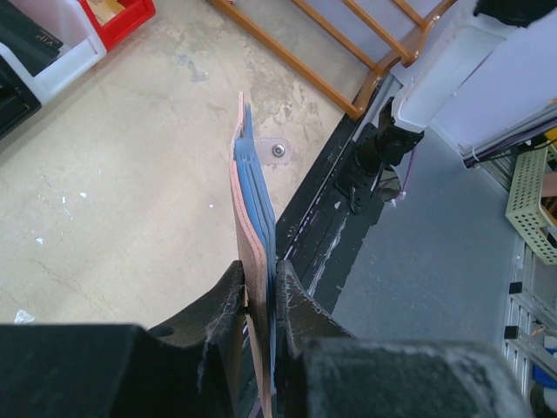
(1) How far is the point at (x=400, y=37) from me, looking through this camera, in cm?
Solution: about 68.9 cm
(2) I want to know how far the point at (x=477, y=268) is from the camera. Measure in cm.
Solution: about 75.1 cm
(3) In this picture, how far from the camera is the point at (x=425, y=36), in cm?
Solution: about 61.9 cm
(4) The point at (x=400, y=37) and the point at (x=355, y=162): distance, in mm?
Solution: about 284 mm
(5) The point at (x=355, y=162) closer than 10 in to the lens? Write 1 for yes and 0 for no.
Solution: 0
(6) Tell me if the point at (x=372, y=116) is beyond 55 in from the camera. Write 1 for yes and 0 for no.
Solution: 0
